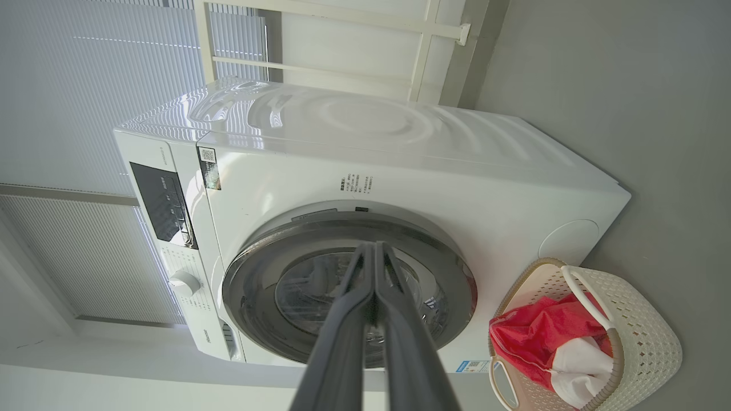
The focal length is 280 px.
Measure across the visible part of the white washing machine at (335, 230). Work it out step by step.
Real size: about 77.8 cm
Endpoints: (142, 208), (581, 260)
Apparent size = sqrt((581 - 142)^2 + (260 - 208)^2) = 442 px
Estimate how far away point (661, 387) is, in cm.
38.0
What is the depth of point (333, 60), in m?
1.153
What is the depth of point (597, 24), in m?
0.560
